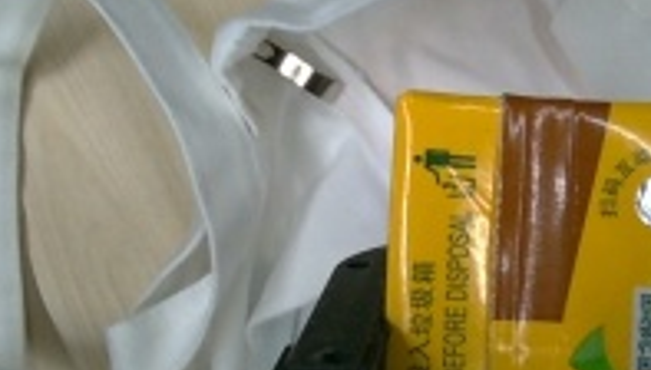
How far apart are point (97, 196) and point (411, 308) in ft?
0.719

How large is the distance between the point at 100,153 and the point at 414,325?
22.1cm

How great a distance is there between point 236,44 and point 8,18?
0.316 feet

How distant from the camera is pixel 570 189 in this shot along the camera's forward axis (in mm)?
77

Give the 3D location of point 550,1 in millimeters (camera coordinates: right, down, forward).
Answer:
(77, -63, 241)

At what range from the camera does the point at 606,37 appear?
0.745ft

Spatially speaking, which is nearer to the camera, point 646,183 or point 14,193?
point 646,183

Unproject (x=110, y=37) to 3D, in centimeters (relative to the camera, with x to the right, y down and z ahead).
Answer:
(-7.4, -5.2, 28.3)

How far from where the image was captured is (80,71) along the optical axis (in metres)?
0.284

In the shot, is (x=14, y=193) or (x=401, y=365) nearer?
(x=401, y=365)

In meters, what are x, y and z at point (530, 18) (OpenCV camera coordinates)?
(0.073, -0.059, 0.251)

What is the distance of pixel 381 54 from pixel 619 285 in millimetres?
183

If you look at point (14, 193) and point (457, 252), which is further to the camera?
point (14, 193)

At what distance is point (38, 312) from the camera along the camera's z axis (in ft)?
0.926

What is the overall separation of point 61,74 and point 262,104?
8.7 cm

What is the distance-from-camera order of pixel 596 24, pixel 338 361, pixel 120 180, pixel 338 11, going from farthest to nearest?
pixel 120 180, pixel 596 24, pixel 338 11, pixel 338 361

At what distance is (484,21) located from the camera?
0.823 feet

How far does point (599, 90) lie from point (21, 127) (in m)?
0.206

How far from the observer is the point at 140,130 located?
0.920 ft

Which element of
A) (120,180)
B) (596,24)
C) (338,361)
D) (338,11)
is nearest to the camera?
(338,361)

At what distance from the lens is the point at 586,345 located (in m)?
0.076

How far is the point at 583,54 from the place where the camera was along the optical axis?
23.7 centimetres

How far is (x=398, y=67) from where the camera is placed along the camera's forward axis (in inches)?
9.79
